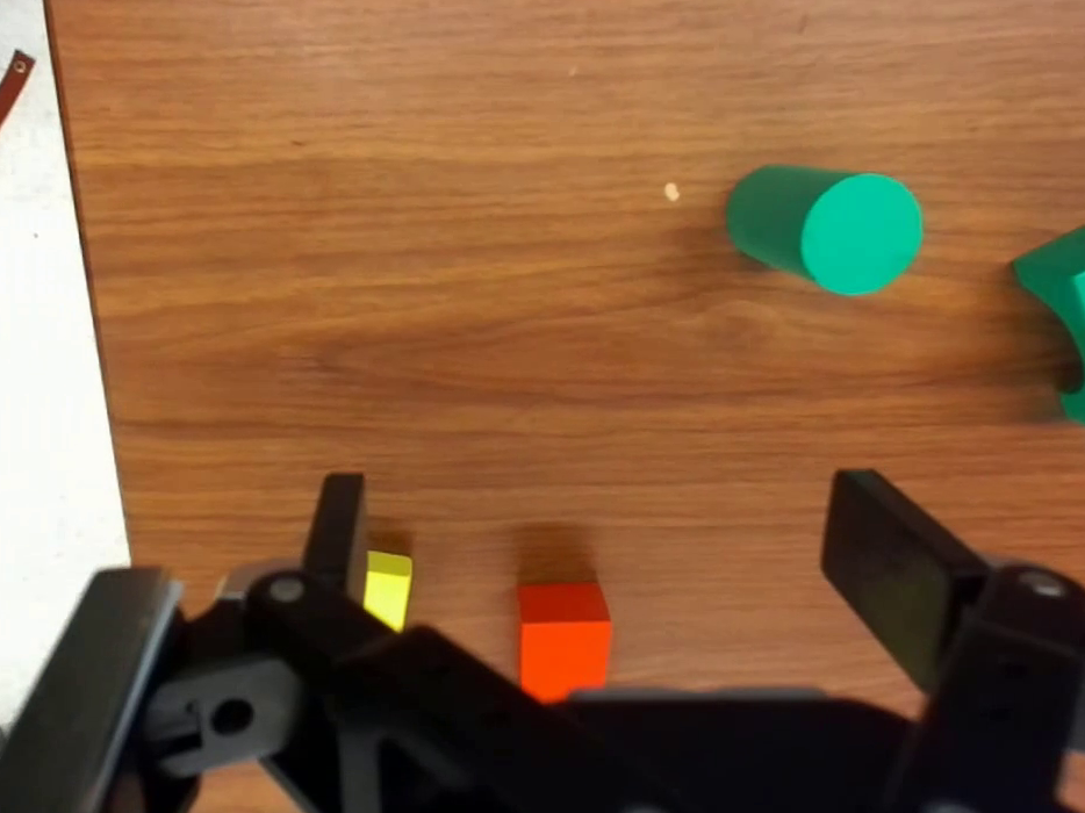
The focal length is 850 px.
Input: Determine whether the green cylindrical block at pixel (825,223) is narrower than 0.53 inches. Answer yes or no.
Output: no
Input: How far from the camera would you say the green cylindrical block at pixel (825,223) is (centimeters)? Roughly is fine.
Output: approximately 21 centimeters
